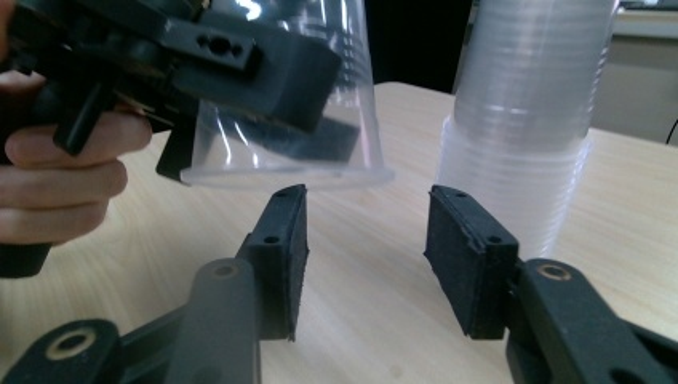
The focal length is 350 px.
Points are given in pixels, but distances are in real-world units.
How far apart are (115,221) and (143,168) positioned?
9.7 cm

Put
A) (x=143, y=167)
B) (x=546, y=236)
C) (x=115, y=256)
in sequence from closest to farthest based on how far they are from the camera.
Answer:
1. (x=546, y=236)
2. (x=115, y=256)
3. (x=143, y=167)

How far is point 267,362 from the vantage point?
0.169m

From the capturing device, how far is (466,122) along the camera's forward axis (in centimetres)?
16.9

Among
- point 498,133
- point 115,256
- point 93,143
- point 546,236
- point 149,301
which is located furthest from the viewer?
point 115,256

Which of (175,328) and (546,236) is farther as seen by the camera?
(546,236)

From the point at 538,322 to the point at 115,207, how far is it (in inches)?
12.68

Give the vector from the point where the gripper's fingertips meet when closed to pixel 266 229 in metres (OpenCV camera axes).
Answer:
(-0.026, 0.002, -0.031)

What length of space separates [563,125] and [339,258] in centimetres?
14.8

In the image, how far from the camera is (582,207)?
28.7 cm

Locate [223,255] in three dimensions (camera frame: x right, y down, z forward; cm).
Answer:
(-7.9, 4.4, 23.7)

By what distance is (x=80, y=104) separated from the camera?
103 mm

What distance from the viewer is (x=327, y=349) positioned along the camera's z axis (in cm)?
17.5

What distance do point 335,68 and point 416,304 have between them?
0.152 m

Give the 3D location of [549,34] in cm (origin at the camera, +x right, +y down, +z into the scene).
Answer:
(8.3, -6.2, 13.6)

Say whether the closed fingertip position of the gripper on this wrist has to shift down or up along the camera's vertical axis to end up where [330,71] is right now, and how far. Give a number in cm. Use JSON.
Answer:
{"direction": "up", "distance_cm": 3.8}

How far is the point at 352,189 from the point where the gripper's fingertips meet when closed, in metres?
0.202

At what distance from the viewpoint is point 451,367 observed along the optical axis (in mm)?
166

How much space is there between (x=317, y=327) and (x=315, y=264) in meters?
0.049

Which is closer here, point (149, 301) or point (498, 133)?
point (498, 133)

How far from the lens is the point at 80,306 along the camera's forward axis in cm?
19.9

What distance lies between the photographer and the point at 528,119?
0.492 ft

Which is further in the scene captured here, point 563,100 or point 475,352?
point 475,352

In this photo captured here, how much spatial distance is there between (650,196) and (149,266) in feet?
1.331

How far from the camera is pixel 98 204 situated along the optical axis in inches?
5.63

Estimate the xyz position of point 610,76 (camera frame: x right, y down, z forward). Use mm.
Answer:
(960, -408, 1218)

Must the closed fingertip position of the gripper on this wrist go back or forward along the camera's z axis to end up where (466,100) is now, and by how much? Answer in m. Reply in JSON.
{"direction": "forward", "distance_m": 0.057}
